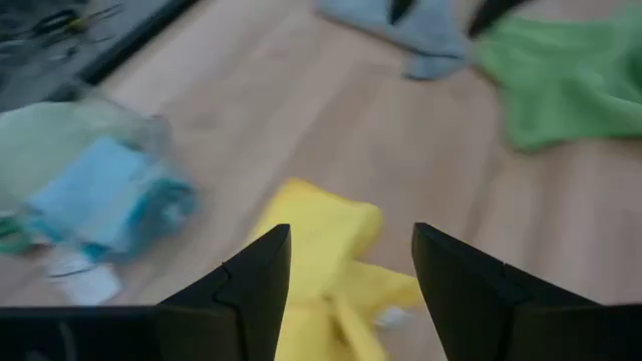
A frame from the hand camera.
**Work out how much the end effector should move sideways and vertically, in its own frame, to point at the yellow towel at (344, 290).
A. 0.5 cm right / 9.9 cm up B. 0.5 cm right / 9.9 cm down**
B

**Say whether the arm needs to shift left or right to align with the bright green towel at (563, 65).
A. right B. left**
A

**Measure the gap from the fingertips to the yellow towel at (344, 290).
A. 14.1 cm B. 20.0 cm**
A

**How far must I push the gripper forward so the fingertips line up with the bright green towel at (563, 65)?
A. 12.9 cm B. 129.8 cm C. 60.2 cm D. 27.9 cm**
D

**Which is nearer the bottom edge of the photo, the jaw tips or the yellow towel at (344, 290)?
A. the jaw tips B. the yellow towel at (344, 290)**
B

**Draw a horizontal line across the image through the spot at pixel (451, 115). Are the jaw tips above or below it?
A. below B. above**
A

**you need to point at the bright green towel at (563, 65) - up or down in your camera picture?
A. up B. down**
A

